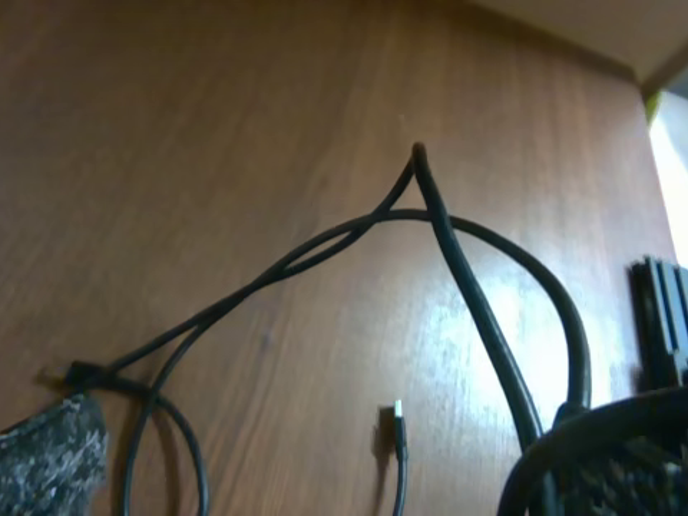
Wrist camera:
### Say the depth of the point at (672,349).
Maybe 0.404m.

### Say the depth of the point at (177,460).
That's 0.280m.

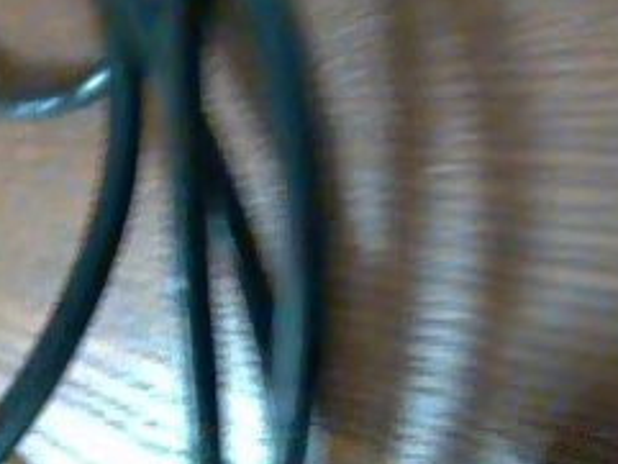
### Say the depth of the point at (578,334).
Maybe 0.089m.

### Say the depth of the point at (96,372).
That's 0.165m.

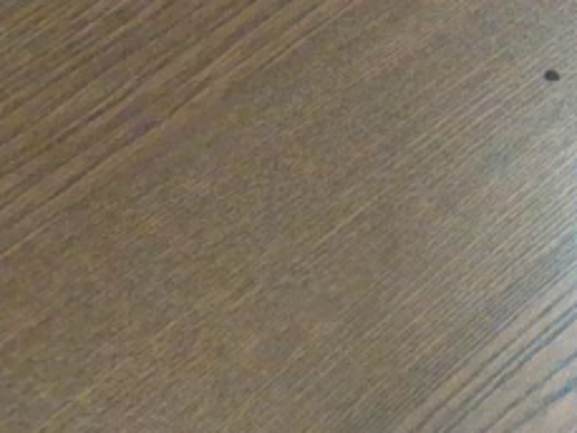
### Say the depth of the point at (215,323).
Maybe 0.286m.

### Say the depth of the point at (366,242).
That's 0.295m.

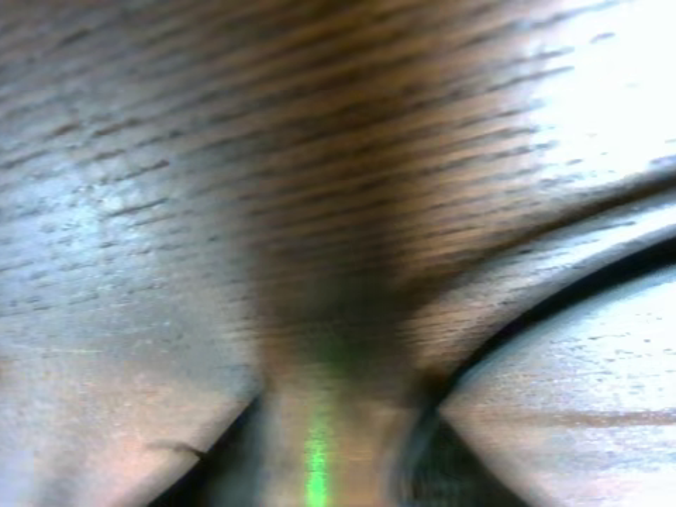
### Say the depth of the point at (179,434).
Maybe 0.122m.

### Say the depth of the point at (175,24).
That's 0.039m.

